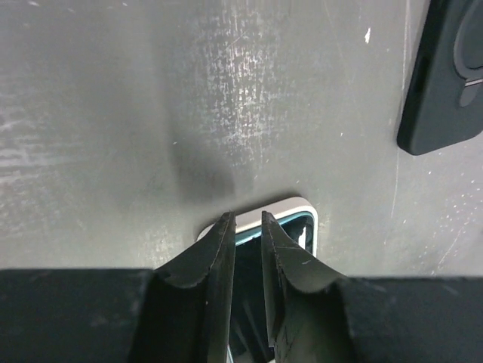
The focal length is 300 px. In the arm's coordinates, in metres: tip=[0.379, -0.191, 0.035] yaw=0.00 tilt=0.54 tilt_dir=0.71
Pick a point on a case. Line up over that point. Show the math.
Case: pixel (445, 83)
Going straight down, the gripper lands at: (233, 200)
Gap right in the picture: about 0.126 m
Gap up in the picture: about 0.054 m
Picture right, in the arm's axes = (cos(yaw), sin(yaw)) = (cos(0.00), sin(0.00)) = (1.000, 0.000)
Picture up, in the arm's axes = (-sin(yaw), cos(yaw)) = (0.000, 1.000)
Move = gap right * picture right + gap up * picture up = 0.126 * (1.000, 0.000) + 0.054 * (0.000, 1.000) = (0.126, 0.054) m
Goal = tip + move = (0.379, -0.191) + (0.126, 0.054) = (0.505, -0.137) m
Length of the move = sqrt(0.126^2 + 0.054^2) = 0.137 m
Lined up before moving (within 0.02 m)? 0.137 >= 0.02, so no
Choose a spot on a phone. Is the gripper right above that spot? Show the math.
Phone: pixel (298, 215)
Going straight down, the gripper lands at: (233, 200)
Gap right in the picture: about 0.035 m
Gap up in the picture: about -0.013 m
Picture right, in the arm's axes = (cos(yaw), sin(yaw)) = (cos(0.00), sin(0.00)) = (1.000, 0.000)
Picture up, in the arm's axes = (-sin(yaw), cos(yaw)) = (0.000, 1.000)
Move = gap right * picture right + gap up * picture up = 0.035 * (1.000, 0.000) + (-0.013) * (0.000, 1.000) = (0.035, -0.013) m
Goal = tip + move = (0.379, -0.191) + (0.035, -0.013) = (0.414, -0.204) m
Length of the move = sqrt(0.035^2 + (-0.013)^2) = 0.037 m
Lined up (within 0.02 m)? 0.037 >= 0.02, so no
